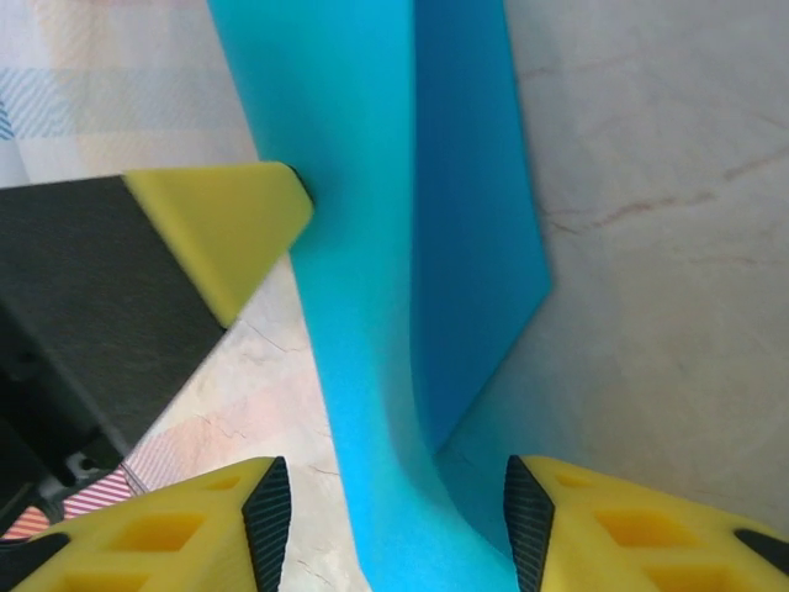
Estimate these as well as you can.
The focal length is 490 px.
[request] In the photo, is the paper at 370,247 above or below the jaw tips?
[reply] above
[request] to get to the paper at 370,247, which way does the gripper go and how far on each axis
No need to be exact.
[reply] left: 1 cm / up: 3 cm / forward: 5 cm
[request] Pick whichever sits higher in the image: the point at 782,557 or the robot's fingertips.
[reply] the robot's fingertips
